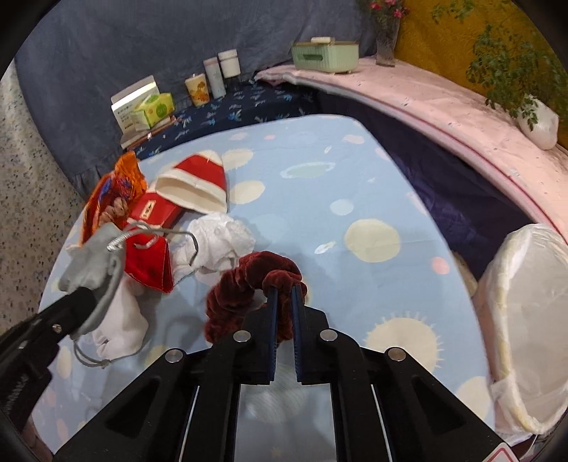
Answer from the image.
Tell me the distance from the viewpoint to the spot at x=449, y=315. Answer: 5 in
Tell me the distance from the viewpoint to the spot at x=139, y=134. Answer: 23 in
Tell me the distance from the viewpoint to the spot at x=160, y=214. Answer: 9 in
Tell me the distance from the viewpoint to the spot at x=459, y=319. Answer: 5 in
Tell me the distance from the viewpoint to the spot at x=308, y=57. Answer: 20 in
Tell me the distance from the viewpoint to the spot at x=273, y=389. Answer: 5 in
